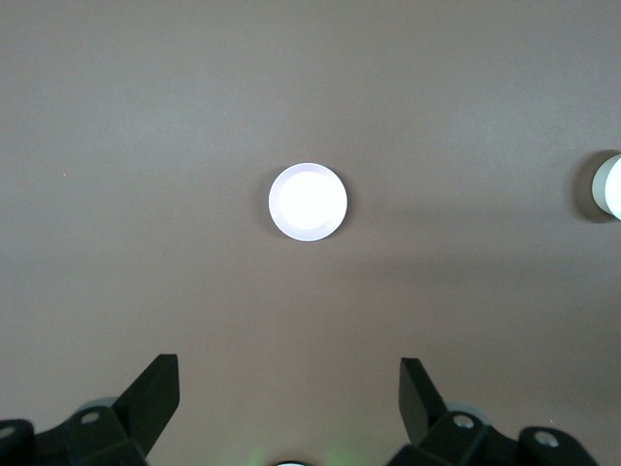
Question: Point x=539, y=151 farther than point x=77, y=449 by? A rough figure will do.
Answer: Approximately 50 centimetres.

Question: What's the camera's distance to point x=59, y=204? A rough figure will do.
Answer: Approximately 62 centimetres.

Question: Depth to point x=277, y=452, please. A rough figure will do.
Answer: Approximately 69 centimetres.

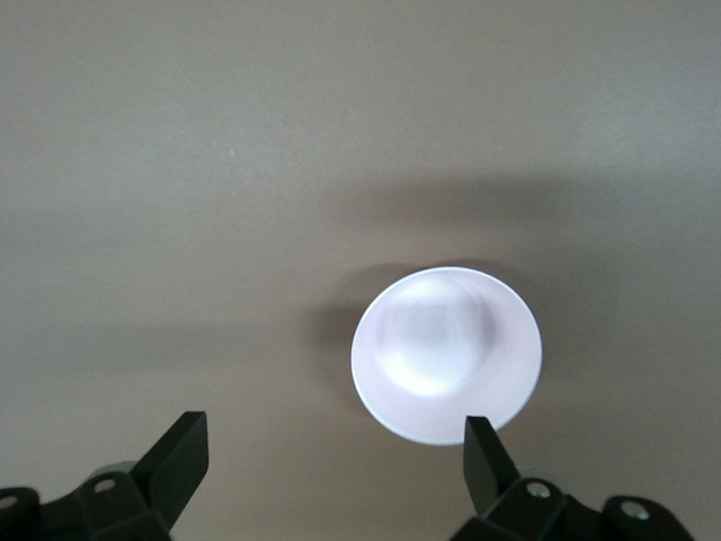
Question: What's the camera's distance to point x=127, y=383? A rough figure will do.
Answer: Approximately 32 centimetres.

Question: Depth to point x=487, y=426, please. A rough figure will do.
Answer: Approximately 14 centimetres.

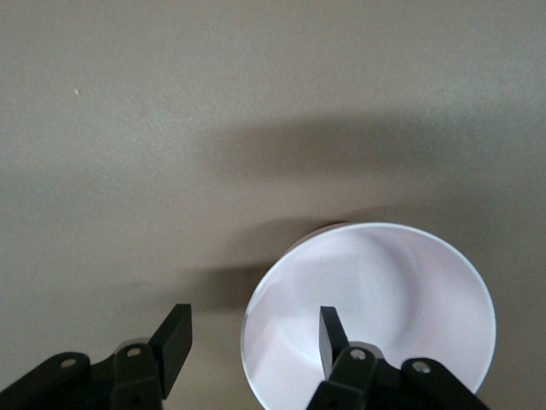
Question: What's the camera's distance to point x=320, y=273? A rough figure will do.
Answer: Approximately 19 centimetres.

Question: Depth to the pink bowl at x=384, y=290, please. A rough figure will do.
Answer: Approximately 19 centimetres.

